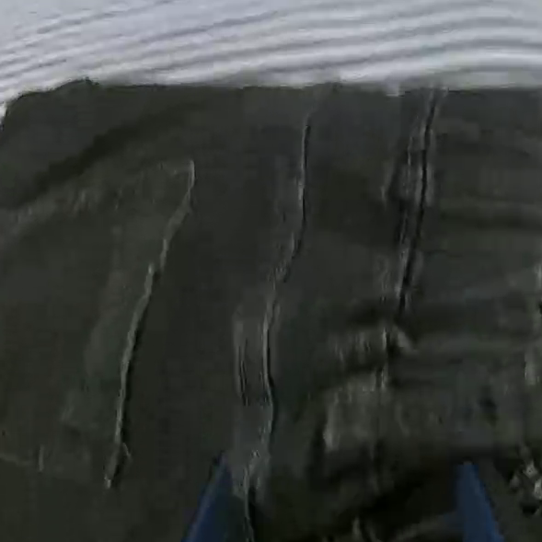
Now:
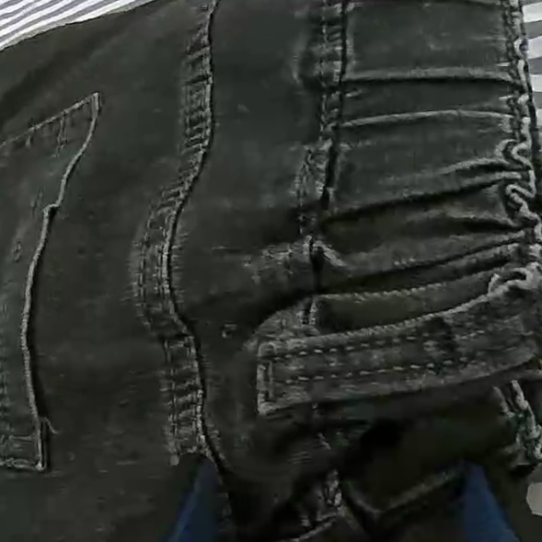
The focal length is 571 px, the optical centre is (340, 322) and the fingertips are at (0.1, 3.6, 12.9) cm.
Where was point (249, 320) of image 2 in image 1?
[327, 384]
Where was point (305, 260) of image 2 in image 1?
[382, 345]
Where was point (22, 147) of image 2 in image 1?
[114, 196]
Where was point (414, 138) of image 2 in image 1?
[474, 258]
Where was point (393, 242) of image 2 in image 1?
[452, 338]
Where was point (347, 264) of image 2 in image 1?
[415, 351]
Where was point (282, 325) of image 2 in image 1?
[356, 390]
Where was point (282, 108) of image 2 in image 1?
[366, 215]
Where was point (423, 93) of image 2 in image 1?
[484, 224]
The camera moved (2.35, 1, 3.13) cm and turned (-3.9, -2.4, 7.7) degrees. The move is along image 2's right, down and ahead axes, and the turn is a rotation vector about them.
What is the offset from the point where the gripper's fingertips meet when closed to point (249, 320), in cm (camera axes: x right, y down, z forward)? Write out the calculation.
Same point in image 1: (327, 384)
Lens distortion: small
With the camera's turn undone = (327, 384) rotated by (3.9, 2.4, -7.7) degrees = (357, 345)
Parallax in x = 357 - 249 = 108 px
Pixels from centre = 357 - 340 = 17 px
Depth = (focal length · move right - pixels from centre · move ahead) / parallax = (571 · 2.35 - 17 · 3.13) / 108 = (1341.85 - 53.21) / 108 = 1288.64 / 108 = 11.9 cm
Right of the camera = (x - centre x) · depth / focal length = (249 - 340) · 11.9 / 571 = -1.9 cm
Down from the camera = (y - centre y) · depth / focal length = (320 - 322) · 11.9 / 571 = 0.0 cm
From the fingertips = (right, down, depth) - fingertips = (-1.9, 0.0, 11.9) - (0.1, 3.6, 12.9) = (-2.0, -3.6, -1.0) cm
Between the fingers? no
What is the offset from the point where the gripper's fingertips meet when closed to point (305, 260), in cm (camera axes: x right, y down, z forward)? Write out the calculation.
Same point in image 1: (382, 345)
Lens distortion: small
With the camera's turn undone = (382, 345) rotated by (3.9, 2.4, -7.7) degrees = (406, 299)
Parallax in x = 406 - 305 = 101 px
Pixels from centre = 406 - 340 = 66 px
Depth = (focal length · move right - pixels from centre · move ahead) / parallax = (571 · 2.35 - 66 · 3.13) / 101 = (1341.85 - 206.58) / 101 = 1135.27 / 101 = 11.2 cm
Right of the camera = (x - centre x) · depth / focal length = (305 - 340) · 11.2 / 571 = -0.7 cm
Down from the camera = (y - centre y) · depth / focal length = (260 - 322) · 11.2 / 571 = -1.2 cm
From the fingertips = (right, down, depth) - fingertips = (-0.7, -1.2, 11.2) - (0.1, 3.6, 12.9) = (-0.8, -4.8, -1.7) cm
Between the fingers? no
